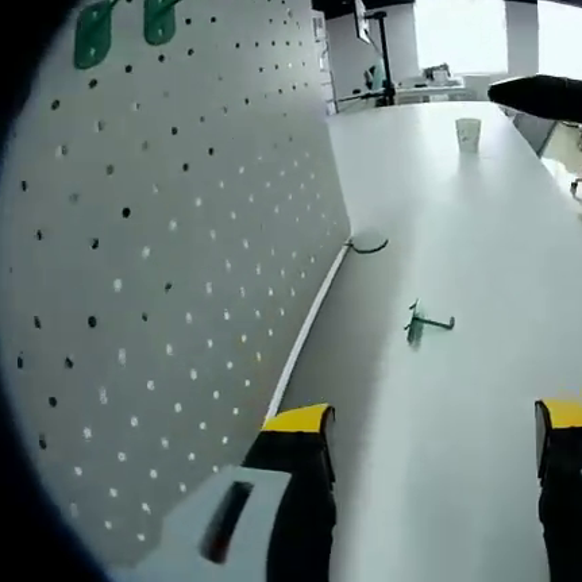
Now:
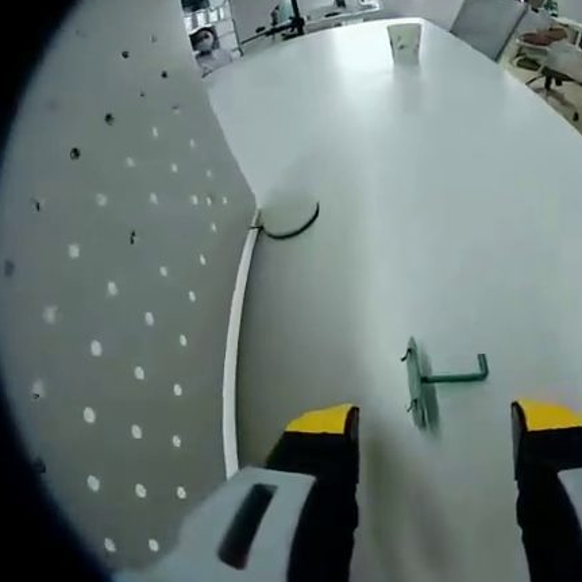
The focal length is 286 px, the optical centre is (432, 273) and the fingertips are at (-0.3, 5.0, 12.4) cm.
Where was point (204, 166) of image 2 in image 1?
[315, 190]
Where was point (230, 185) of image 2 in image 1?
[333, 209]
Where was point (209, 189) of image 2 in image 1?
[317, 208]
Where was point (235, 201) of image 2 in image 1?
[340, 223]
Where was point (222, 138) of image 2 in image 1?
[335, 171]
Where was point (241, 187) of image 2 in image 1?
[341, 212]
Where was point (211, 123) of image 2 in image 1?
[329, 156]
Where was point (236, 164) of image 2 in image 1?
[341, 194]
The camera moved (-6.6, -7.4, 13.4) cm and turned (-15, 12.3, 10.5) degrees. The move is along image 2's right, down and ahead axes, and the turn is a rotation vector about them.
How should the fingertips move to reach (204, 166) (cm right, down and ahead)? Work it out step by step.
Same point in image 1: (315, 190)
Lens distortion: too large to triangulate
Depth ~ 13.0 cm
Right of the camera ~ -14.6 cm
Down from the camera ~ -6.8 cm
From the fingertips = (right, down, depth) - fingertips = (-14.6, -6.8, 13.0) - (-0.3, 5.0, 12.4) = (-14.3, -11.8, 0.6) cm
If I closed now, would that point be between the fingertips? no
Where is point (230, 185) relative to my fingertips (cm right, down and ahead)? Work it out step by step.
Same point in image 1: (333, 209)
Lens distortion: too large to triangulate
Depth ~ 16.5 cm
Right of the camera ~ -14.9 cm
Down from the camera ~ -6.5 cm
From the fingertips = (right, down, depth) - fingertips = (-14.9, -6.5, 16.5) - (-0.3, 5.0, 12.4) = (-14.6, -11.5, 4.1) cm
If I closed now, would that point be between the fingertips? no
